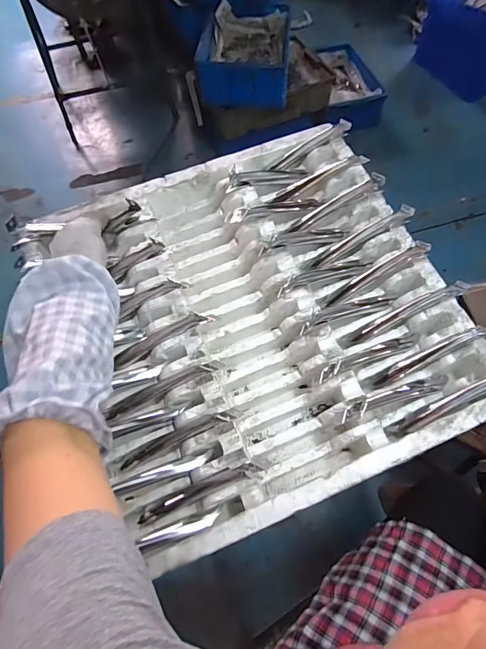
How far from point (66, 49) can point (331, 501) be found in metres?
2.543

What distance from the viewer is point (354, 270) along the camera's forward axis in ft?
1.860

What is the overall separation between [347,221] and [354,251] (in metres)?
0.054

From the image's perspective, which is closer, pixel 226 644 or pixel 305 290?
pixel 305 290

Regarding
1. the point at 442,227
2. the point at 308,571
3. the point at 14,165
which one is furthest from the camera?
the point at 14,165

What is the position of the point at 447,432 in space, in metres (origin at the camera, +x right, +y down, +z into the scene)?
(0.246, 0.130, 0.434)

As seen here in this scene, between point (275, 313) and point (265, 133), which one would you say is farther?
point (265, 133)

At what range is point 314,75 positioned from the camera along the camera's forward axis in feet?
5.615

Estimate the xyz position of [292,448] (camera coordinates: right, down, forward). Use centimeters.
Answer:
(6.9, 16.9, 51.2)

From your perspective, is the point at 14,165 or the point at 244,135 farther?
the point at 14,165

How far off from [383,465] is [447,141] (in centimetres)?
190.5

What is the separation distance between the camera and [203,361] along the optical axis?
20.18 inches

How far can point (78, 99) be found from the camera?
6.916 feet

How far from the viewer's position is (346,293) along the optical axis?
0.566 m

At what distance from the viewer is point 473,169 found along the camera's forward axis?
1672 millimetres

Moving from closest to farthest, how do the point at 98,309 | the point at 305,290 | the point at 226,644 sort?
1. the point at 98,309
2. the point at 305,290
3. the point at 226,644

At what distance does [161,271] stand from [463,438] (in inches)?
31.82

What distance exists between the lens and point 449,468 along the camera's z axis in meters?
1.060

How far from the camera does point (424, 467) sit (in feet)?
3.610

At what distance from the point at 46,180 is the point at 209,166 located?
149.6 centimetres

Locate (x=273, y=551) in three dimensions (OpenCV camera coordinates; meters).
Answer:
(0.093, 0.670, 1.098)

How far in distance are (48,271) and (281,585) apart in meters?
1.052

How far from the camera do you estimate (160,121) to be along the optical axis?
80.70 inches
